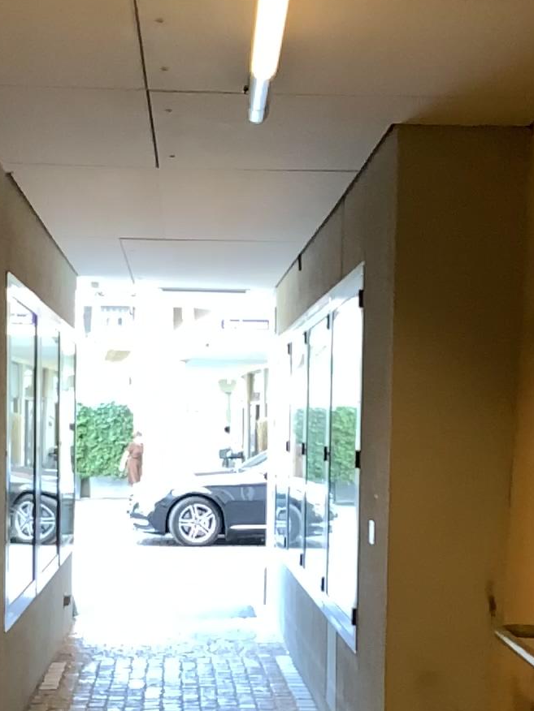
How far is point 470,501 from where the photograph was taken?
15.4 feet

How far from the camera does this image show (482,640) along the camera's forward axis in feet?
15.3

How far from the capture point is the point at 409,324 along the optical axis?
484 centimetres

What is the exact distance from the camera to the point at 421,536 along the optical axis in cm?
473

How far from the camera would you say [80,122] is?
4.78 m

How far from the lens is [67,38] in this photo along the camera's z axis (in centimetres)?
367

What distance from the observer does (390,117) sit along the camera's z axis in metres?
4.70
